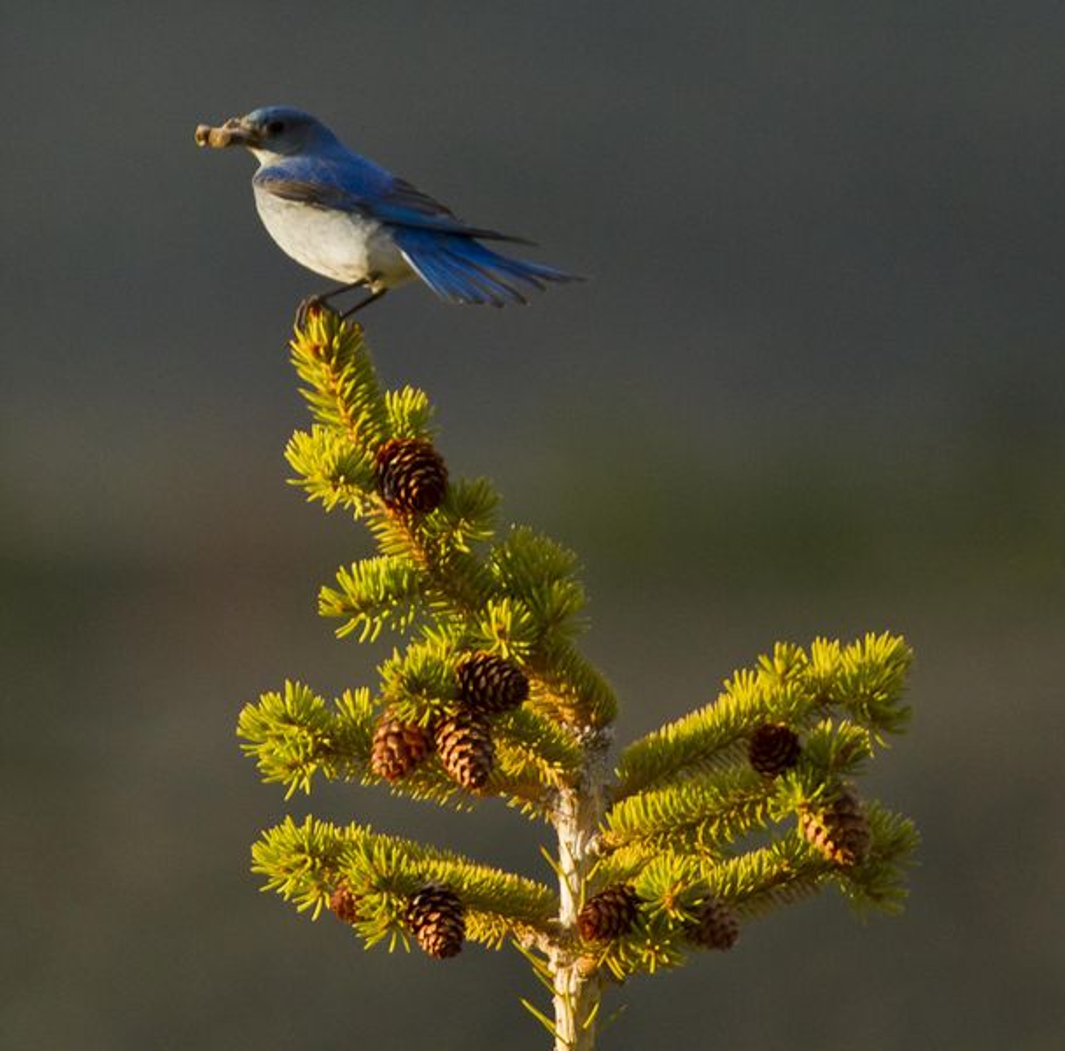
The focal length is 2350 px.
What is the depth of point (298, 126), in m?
1.22
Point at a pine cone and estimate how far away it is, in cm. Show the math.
Location: (466, 748)
Endpoints: (456, 712), (477, 790)
Span in pixels = √((477 − 456)² + (790 − 712)²) = 81 px
True span ≈ 3.0 cm
Distance from the camera = focal length × true span / span in pixels = 2350 × 3.0 / 81 = 87.0 cm
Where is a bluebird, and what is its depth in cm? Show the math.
Location: (368, 218)
Endpoints: (197, 130), (522, 302)
Span in pixels = √((522 − 197)² + (302 − 130)²) = 368 px
True span ≈ 18.0 cm
Distance from the camera = focal length × true span / span in pixels = 2350 × 18.0 / 368 = 114.9 cm
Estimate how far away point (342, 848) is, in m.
0.91
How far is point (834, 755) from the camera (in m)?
0.89
